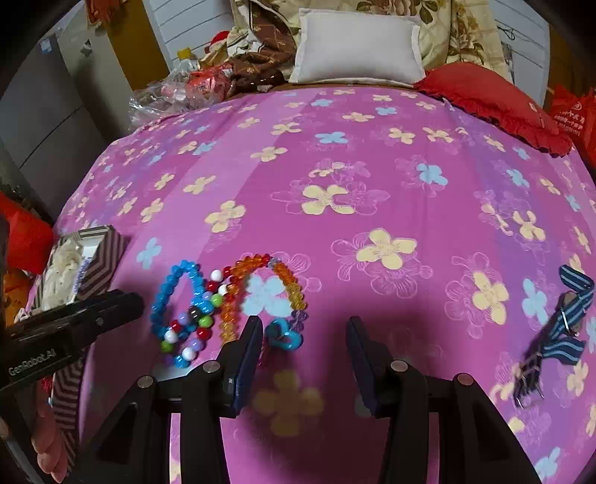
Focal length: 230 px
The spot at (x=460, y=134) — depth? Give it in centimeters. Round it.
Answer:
23 centimeters
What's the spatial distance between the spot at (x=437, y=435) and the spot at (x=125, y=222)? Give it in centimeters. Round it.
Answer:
39 centimeters
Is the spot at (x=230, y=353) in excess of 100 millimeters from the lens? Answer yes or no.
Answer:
no
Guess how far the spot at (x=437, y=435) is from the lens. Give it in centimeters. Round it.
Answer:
9 centimeters
